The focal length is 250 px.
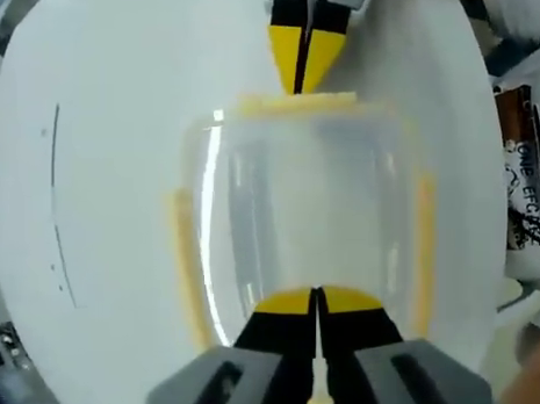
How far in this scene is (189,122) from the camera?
0.208 meters

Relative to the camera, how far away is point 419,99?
17.7 cm

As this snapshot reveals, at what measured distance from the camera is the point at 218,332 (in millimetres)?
218

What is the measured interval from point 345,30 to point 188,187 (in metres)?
0.175

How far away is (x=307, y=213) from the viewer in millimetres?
199

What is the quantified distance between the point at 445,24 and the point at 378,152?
0.182m

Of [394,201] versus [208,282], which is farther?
[208,282]

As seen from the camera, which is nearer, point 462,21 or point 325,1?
point 325,1

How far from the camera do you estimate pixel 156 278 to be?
0.737 feet

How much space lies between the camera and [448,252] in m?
0.183

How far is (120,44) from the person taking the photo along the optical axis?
0.714 feet

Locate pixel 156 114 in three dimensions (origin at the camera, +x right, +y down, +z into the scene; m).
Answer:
(-0.116, -0.081, 0.213)

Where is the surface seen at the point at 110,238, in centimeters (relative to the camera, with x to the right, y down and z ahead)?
(-18.0, 4.6, 23.1)

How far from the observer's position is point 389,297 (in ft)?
0.637

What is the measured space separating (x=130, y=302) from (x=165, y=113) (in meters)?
0.210

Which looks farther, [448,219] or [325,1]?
[448,219]

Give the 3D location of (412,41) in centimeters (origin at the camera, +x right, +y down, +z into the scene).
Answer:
(13.6, -15.8, 17.2)

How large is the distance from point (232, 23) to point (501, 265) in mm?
390

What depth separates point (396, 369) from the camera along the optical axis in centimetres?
4.6

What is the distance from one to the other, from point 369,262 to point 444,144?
0.128m

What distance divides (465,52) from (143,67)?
1.165ft
